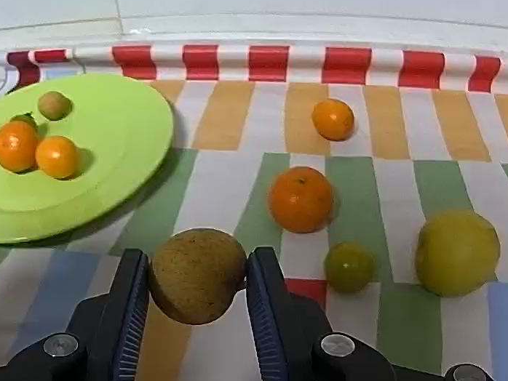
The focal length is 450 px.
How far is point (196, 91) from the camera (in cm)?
43.0
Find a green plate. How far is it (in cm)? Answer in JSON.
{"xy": [119, 123], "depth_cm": 38.8}
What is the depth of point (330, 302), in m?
0.232
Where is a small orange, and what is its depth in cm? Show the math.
Position in the image: (301, 193)
Edges: (300, 166), (300, 233)
Span in the image = 233 - 166 = 67 px
True span: about 4.1 cm
Distance from the camera = focal length * true span / span in the image = 450 * 4.1 / 67 = 27.5 cm
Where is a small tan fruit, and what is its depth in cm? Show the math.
Position in the image: (196, 271)
Edges: (190, 324), (202, 228)
Span in the image = sqrt((202 - 190)^2 + (324 - 228)^2) = 97 px
True span: about 2.6 cm
Distance from the camera = focal length * true span / span in the image = 450 * 2.6 / 97 = 12.1 cm
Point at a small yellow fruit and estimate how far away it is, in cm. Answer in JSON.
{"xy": [459, 249], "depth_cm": 20.1}
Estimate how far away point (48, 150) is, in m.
0.327
